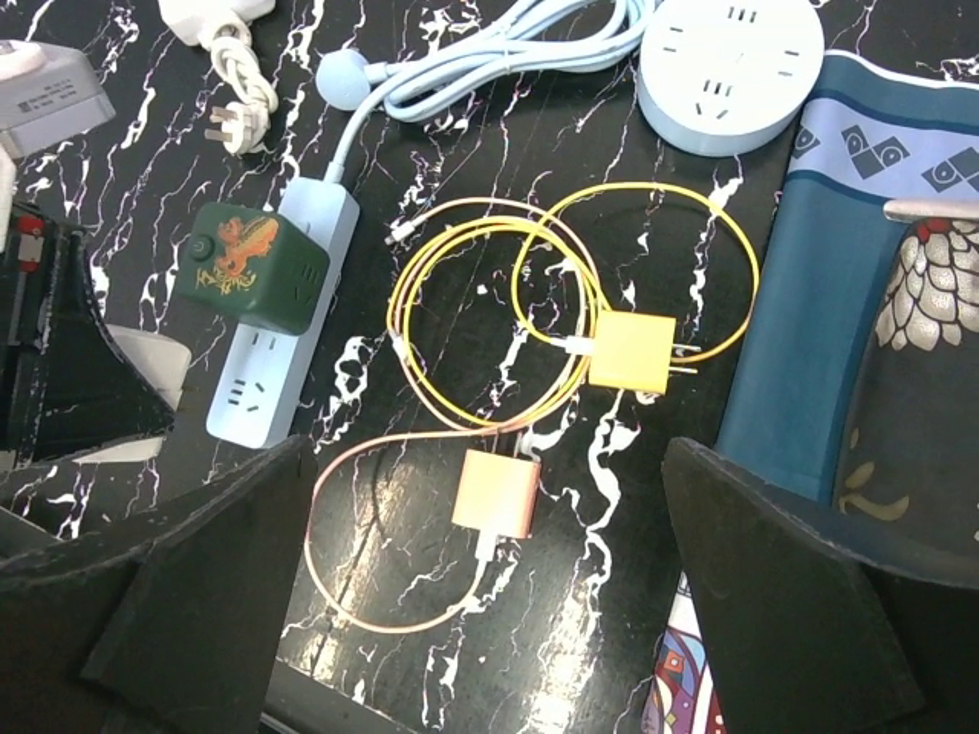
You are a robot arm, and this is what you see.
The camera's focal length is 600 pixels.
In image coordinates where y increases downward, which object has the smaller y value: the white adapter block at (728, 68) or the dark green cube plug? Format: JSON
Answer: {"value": "the white adapter block"}
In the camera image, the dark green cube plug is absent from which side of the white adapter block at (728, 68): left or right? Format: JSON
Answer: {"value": "right"}
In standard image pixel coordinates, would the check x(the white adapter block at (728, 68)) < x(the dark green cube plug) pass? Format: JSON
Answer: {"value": "no"}
